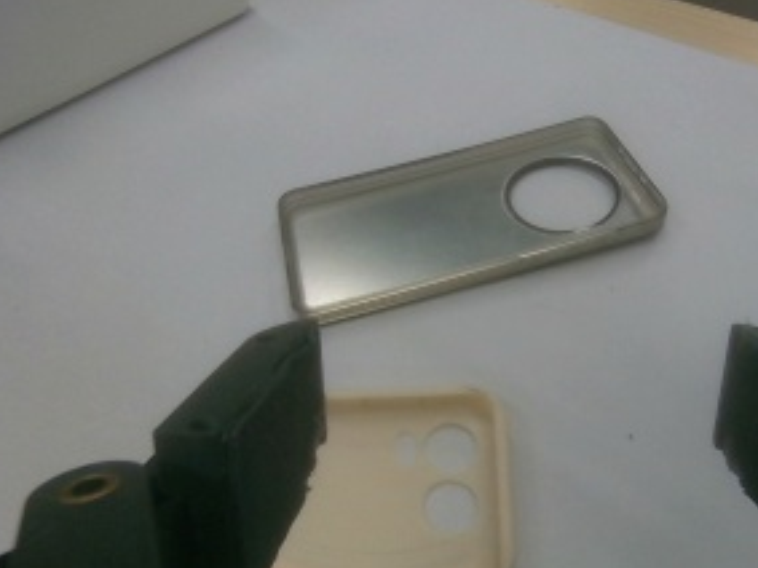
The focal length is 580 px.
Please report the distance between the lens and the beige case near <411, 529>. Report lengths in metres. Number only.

0.181

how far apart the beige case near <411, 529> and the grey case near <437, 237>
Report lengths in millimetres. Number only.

131

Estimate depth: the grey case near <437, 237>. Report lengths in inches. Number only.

10.4

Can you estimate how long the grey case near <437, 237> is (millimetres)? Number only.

172

